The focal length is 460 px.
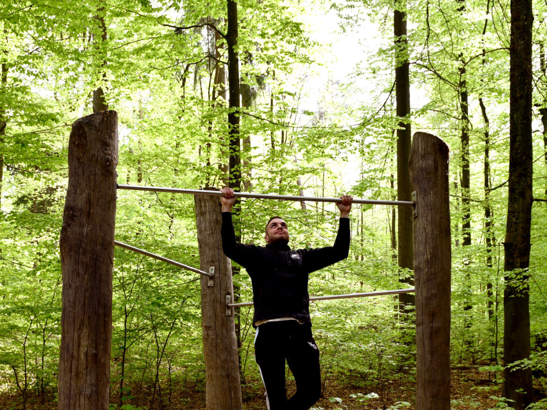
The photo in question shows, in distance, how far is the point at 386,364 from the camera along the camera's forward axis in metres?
7.79

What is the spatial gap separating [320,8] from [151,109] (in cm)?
566

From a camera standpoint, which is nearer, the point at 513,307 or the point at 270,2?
the point at 513,307

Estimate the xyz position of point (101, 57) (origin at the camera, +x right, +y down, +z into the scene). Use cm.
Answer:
(-307, -265, 815)

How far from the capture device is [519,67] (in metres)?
5.71

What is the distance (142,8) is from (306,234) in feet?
15.7

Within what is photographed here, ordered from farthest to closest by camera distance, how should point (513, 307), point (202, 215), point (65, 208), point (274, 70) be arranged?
point (274, 70)
point (513, 307)
point (202, 215)
point (65, 208)

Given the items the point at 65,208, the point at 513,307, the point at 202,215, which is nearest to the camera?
the point at 65,208

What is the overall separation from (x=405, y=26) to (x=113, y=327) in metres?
7.62

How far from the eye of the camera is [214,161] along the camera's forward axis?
9453 millimetres

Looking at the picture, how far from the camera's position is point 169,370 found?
7.11 meters

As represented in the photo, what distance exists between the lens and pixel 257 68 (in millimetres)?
10256

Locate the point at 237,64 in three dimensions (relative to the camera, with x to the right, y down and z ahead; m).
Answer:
(-0.62, -2.41, 7.85)

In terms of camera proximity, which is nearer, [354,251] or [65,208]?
[65,208]

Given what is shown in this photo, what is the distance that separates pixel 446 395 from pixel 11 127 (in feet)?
27.1

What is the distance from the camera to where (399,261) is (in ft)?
28.1

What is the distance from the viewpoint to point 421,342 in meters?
2.73

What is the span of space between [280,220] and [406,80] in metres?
6.64

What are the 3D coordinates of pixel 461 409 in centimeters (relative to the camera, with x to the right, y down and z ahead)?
(271, 296, 674)

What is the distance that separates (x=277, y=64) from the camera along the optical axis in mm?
8463

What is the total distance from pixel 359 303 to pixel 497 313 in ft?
8.15

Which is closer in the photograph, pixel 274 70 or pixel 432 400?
pixel 432 400

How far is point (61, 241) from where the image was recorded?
2353 millimetres
